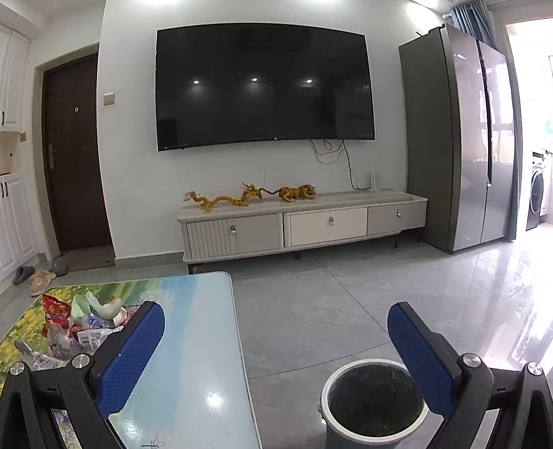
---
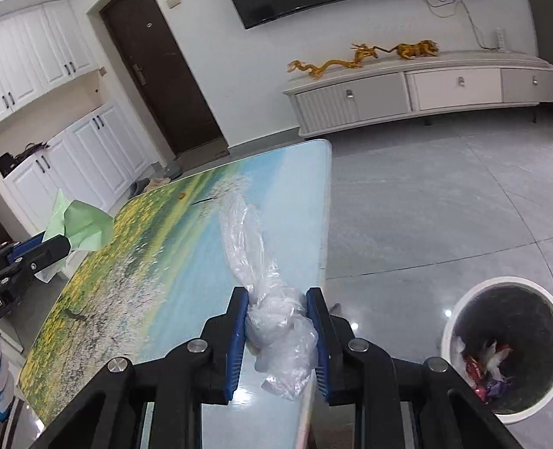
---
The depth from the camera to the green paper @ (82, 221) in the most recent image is 0.19 m.
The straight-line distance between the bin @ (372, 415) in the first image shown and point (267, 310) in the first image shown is 0.79 m.
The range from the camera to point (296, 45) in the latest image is 1.31 m.
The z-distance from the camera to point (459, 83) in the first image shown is 1.35 m.
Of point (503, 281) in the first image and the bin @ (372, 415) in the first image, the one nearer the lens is the bin @ (372, 415) in the first image.
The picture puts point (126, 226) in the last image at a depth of 0.55 m.
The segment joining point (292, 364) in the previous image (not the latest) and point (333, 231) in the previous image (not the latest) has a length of 1.04 m.
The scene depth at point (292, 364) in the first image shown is 0.90 m.
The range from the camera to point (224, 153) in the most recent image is 2.13 m.
